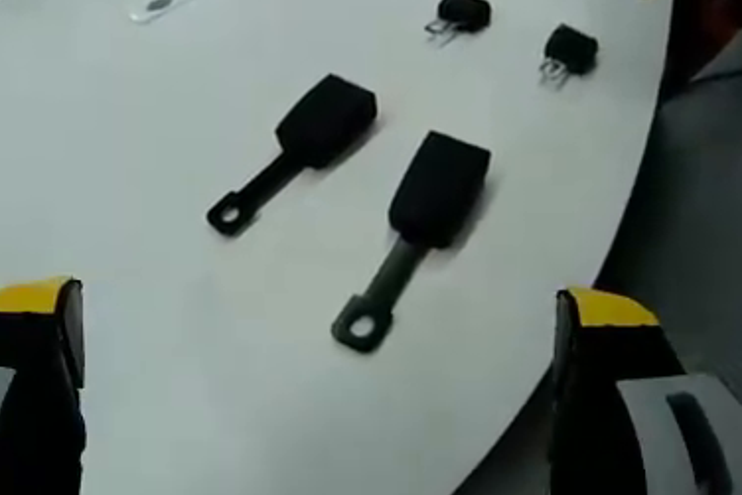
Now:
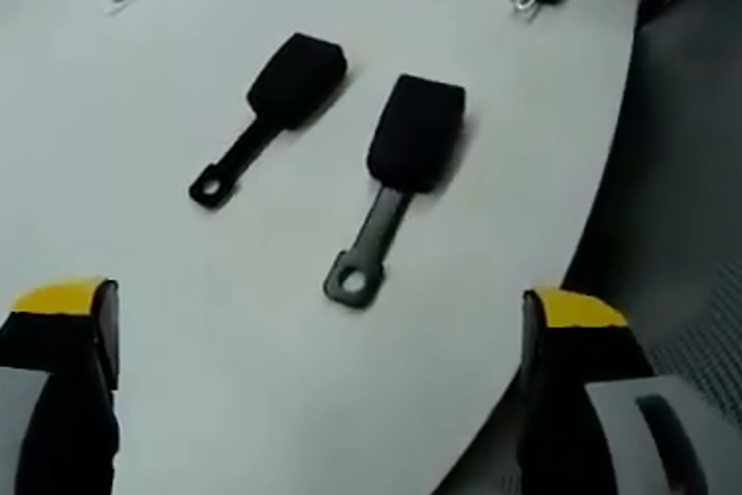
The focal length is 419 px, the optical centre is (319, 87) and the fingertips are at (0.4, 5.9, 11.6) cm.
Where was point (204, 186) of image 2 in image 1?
[222, 212]
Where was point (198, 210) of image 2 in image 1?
[214, 235]
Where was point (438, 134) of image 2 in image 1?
[460, 193]
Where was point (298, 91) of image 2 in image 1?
[327, 132]
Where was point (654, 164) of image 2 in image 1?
[659, 242]
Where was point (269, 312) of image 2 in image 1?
[275, 345]
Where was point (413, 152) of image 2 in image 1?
[434, 209]
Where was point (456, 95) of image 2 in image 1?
[481, 157]
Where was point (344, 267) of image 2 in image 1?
[354, 310]
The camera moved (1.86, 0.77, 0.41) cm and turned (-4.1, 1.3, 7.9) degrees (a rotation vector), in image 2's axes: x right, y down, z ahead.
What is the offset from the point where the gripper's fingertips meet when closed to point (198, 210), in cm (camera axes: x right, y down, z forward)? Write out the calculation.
Match in image 1: (214, 235)
Lens distortion: too large to triangulate
Estimated depth ≈ 27.9 cm
Right of the camera ≈ -8.6 cm
Down from the camera ≈ 8.7 cm
Offset = (right, down, depth) − fingertips = (-8.6, 8.7, 27.9) − (0.4, 5.9, 11.6) = (-9.0, 2.8, 16.3) cm
If I closed now, would that point be between the fingertips? no
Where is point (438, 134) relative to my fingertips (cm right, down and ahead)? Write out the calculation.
Match in image 1: (460, 193)
Lens distortion: too large to triangulate
Estimated depth ≈ 25.1 cm
Right of the camera ≈ 7.4 cm
Down from the camera ≈ 2.9 cm
Offset = (right, down, depth) − fingertips = (7.4, 2.9, 25.1) − (0.4, 5.9, 11.6) = (7.0, -3.0, 13.5) cm
If I closed now, would that point be between the fingertips? no
